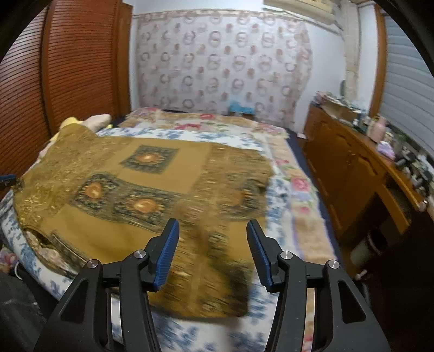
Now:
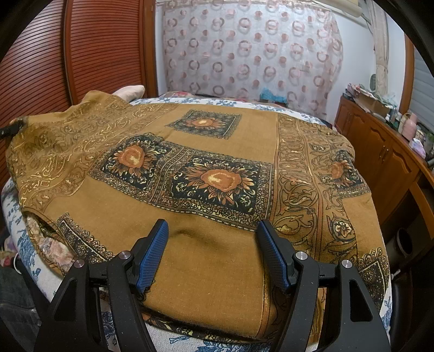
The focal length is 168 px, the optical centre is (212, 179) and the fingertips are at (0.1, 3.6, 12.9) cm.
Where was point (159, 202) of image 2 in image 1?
[108, 218]
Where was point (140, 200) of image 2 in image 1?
[97, 218]
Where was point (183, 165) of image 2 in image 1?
[124, 196]
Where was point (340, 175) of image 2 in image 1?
[238, 202]
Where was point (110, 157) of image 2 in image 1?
[80, 190]
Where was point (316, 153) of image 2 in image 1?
[228, 182]
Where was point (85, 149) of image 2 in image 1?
[62, 179]
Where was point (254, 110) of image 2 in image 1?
[192, 142]
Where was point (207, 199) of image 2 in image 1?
[132, 217]
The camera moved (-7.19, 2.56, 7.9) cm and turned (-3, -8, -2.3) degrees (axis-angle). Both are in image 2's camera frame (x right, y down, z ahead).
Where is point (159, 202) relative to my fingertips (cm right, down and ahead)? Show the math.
In image 1: (108, 218)
Lens distortion: too large to triangulate
Estimated depth ≈ 13.6 cm
Right of the camera = (x - centre x) * depth / focal length = (159 - 212) * 13.6 / 168 = -4.3 cm
Down from the camera = (y - centre y) * depth / focal length = (202 - 179) * 13.6 / 168 = 1.9 cm
Offset = (right, down, depth) - fingertips = (-4.3, 1.9, 13.6) - (0.1, 3.6, 12.9) = (-4.4, -1.7, 0.7) cm
Between the fingers? maybe
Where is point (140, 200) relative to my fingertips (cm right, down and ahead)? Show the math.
In image 1: (97, 218)
Lens distortion: too large to triangulate
Estimated depth ≈ 13.7 cm
Right of the camera ≈ -6.3 cm
Down from the camera ≈ 1.9 cm
Offset = (right, down, depth) - fingertips = (-6.3, 1.9, 13.7) - (0.1, 3.6, 12.9) = (-6.4, -1.7, 0.8) cm
Between the fingers? no
